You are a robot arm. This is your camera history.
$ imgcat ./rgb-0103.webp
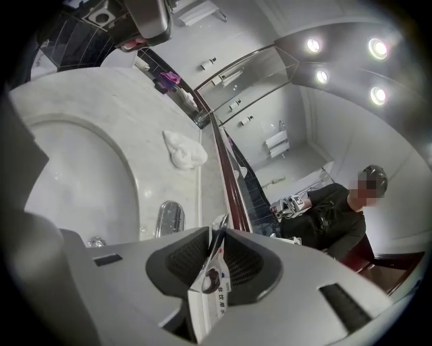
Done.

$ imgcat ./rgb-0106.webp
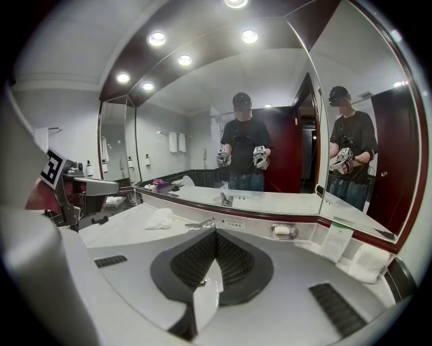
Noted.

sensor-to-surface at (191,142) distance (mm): 2076
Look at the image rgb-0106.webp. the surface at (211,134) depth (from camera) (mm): 1925
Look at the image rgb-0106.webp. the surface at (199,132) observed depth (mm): 1989
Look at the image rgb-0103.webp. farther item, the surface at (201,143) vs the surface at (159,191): surface at (201,143)
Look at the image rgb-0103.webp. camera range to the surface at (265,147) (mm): 1502
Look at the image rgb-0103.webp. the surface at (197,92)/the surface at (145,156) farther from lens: surface at (197,92)
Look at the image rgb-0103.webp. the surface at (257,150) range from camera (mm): 1548
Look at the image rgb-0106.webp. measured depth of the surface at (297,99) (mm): 1002
